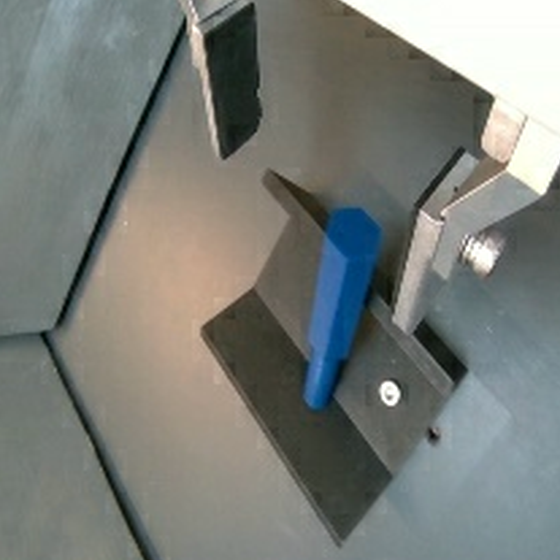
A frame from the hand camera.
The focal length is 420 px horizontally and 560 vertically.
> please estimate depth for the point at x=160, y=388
31.9 cm
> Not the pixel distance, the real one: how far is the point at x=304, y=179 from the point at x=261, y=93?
5.7 cm
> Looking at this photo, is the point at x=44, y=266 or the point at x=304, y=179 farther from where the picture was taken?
the point at x=44, y=266
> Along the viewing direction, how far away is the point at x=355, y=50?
25.1 cm
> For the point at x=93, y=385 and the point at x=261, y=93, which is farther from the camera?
the point at x=93, y=385
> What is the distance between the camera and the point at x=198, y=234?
30.6 cm
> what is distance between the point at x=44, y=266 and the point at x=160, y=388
13.6 cm
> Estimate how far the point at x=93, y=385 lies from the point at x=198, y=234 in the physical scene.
14.6 cm
